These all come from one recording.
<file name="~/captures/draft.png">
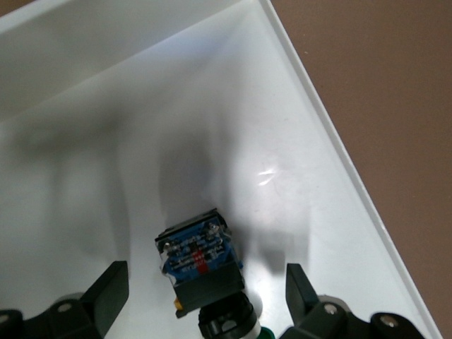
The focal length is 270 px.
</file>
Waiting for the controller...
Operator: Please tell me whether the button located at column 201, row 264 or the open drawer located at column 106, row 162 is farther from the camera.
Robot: The open drawer
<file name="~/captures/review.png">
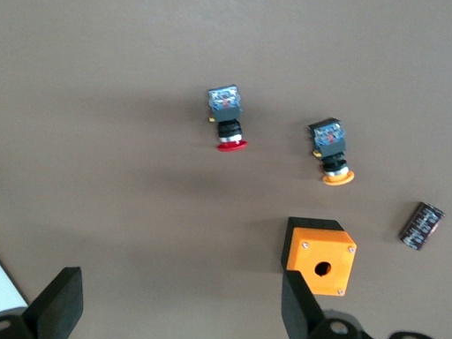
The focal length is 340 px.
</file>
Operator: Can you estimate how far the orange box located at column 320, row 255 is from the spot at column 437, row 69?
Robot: 10.8 inches
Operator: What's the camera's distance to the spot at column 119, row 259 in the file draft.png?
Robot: 6.2 inches
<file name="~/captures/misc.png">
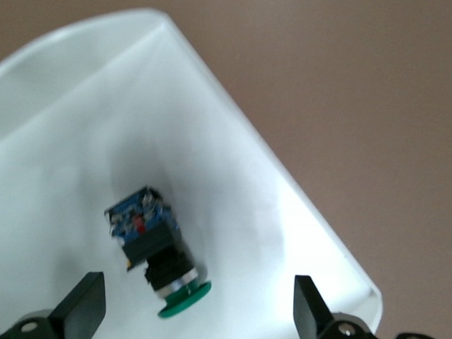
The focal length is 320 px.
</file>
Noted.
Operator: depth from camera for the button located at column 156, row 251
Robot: 7.9 inches
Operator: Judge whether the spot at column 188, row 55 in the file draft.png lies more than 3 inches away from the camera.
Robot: Yes
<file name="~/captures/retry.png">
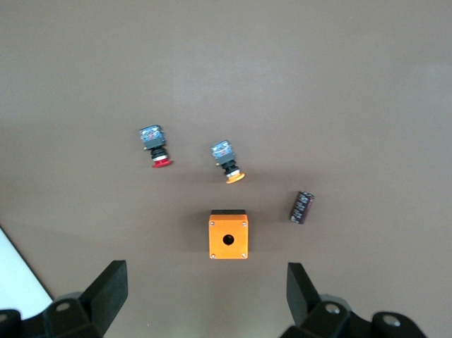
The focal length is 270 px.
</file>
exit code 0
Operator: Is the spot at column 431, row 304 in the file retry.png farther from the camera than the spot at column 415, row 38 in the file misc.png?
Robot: Yes
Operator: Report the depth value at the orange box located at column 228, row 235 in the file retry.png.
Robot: 20.5 inches
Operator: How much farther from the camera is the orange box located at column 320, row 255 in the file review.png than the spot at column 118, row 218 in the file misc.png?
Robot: 9.2 inches
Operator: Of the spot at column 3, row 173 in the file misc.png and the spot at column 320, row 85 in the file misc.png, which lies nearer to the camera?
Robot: The spot at column 3, row 173 in the file misc.png
